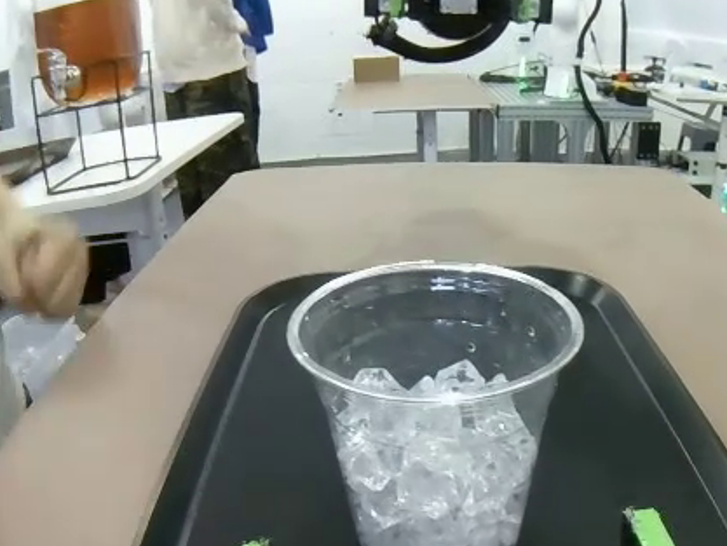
Quick one: depth of pixel (375, 485)? (in cm) Round it.
Answer:
19 cm
what depth is the cup at (434, 429) at
(in cm) Round it.
Answer:
18 cm
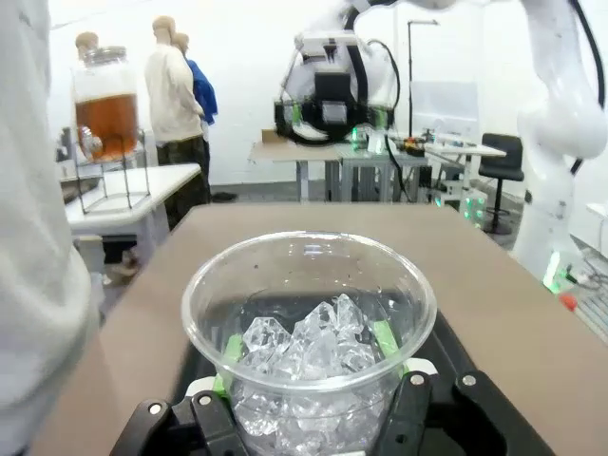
Quick one: depth of the black tray at (447, 346)? (in cm) Round it.
Answer:
32 cm
what depth is pixel (250, 174) at
(in cm) Round it.
Answer:
413 cm
